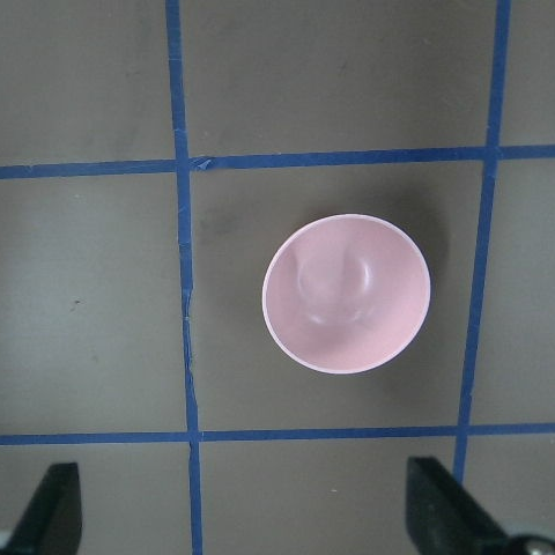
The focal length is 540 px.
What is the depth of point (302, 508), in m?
0.500
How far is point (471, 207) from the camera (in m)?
0.424
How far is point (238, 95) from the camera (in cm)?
40.6
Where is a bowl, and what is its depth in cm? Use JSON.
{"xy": [347, 293], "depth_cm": 43.8}
